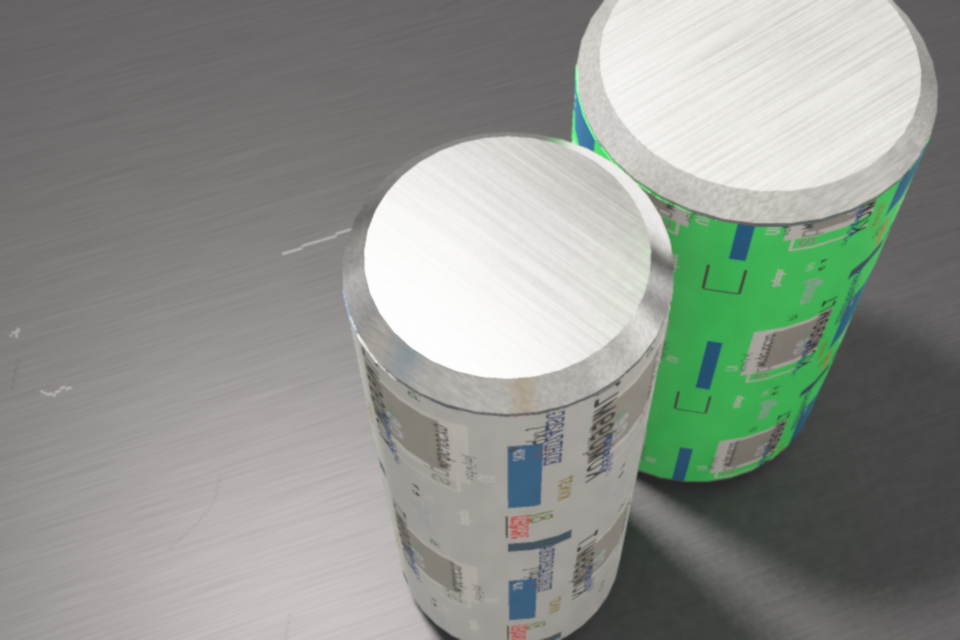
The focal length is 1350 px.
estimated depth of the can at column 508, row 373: 20.2 centimeters
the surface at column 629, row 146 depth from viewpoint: 23.9 centimeters
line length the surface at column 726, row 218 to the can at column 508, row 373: 5.6 centimeters
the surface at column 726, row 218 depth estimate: 23.4 centimeters
